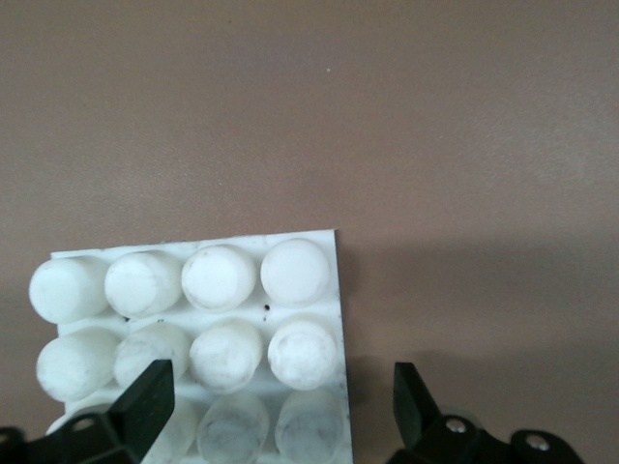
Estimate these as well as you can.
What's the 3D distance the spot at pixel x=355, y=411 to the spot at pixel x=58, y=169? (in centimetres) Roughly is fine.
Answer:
17
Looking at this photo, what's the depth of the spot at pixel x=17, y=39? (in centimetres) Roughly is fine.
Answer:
17
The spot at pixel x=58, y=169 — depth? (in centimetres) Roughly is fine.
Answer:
17
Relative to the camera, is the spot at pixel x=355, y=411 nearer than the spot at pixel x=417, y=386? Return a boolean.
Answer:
False
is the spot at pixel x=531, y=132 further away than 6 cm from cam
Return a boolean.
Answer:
True
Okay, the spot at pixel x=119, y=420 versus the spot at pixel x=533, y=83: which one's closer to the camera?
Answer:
spot at pixel x=119, y=420
